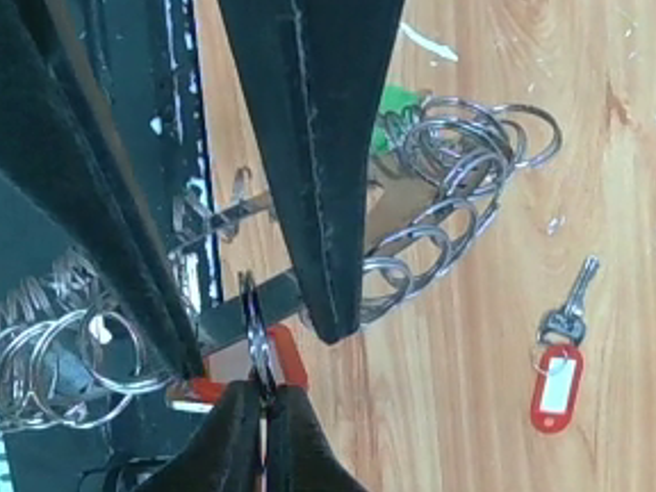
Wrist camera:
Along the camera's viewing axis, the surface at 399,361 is 0.45 m out.
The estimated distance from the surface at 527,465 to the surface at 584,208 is 0.14 m.
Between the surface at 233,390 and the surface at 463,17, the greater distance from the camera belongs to the surface at 463,17.
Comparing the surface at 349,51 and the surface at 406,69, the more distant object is the surface at 406,69.
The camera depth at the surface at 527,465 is 0.47 m.
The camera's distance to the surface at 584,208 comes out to 0.45 m.
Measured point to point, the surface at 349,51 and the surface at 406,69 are 0.34 m apart.
